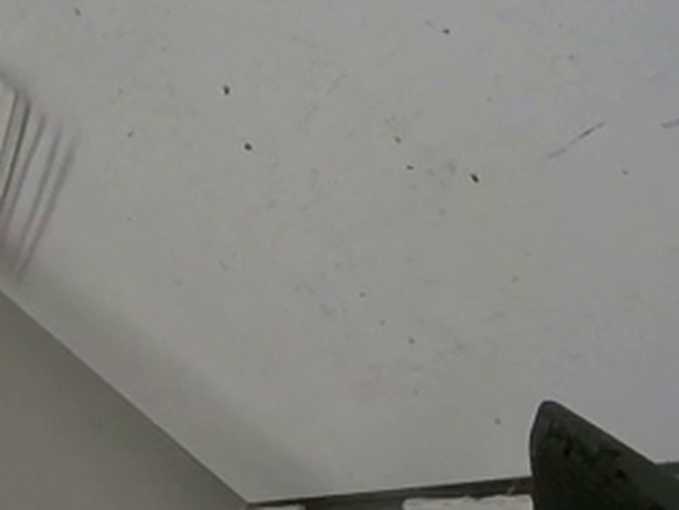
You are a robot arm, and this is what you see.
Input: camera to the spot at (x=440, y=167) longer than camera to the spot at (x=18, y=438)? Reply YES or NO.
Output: NO
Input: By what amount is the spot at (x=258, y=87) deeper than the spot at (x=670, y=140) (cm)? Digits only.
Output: 11.2
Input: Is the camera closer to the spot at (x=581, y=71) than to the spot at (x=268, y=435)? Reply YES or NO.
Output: YES
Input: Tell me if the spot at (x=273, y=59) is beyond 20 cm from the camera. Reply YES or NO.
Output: YES
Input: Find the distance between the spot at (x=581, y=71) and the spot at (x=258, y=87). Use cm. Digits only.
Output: 15.6
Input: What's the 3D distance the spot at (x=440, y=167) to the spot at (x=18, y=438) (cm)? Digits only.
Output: 76.7
